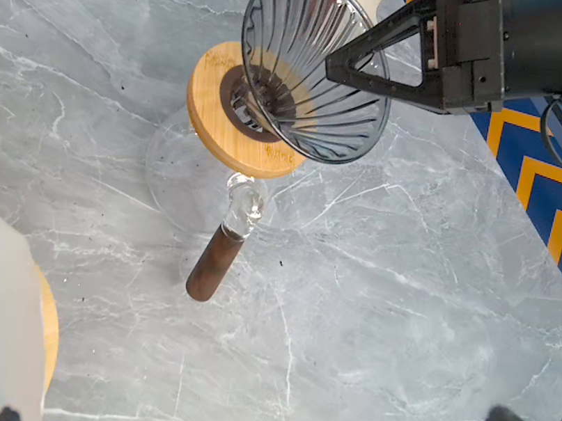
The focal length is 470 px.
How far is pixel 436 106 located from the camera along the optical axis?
0.26 meters

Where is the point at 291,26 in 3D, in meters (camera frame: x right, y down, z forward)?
(0.006, -0.113, 0.298)

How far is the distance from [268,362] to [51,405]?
0.542 ft

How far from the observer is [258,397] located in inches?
15.21

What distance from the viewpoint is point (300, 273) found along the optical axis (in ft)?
1.46

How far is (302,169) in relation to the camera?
488 millimetres

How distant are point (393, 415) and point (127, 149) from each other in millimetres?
325

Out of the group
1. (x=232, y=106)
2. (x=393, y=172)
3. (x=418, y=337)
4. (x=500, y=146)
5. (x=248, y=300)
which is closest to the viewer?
(x=232, y=106)

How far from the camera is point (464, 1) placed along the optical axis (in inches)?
9.35

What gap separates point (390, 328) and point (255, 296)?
0.484ft

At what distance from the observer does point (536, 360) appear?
0.56 m

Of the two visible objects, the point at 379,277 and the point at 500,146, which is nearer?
the point at 379,277

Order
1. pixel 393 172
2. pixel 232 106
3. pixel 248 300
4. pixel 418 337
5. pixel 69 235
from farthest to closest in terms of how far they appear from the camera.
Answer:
pixel 393 172
pixel 418 337
pixel 248 300
pixel 69 235
pixel 232 106

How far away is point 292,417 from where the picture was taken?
0.40 m

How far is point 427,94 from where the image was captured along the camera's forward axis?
0.27 metres

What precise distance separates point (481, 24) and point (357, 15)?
9.7 cm

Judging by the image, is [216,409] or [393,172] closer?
[216,409]

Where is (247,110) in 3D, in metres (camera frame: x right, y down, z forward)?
(-0.024, -0.065, 0.313)

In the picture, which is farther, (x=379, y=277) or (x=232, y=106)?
(x=379, y=277)

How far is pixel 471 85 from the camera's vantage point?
9.43 inches

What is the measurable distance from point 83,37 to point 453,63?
329 millimetres

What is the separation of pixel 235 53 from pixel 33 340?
0.738ft

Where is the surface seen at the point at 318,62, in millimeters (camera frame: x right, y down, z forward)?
(25, -94, 312)
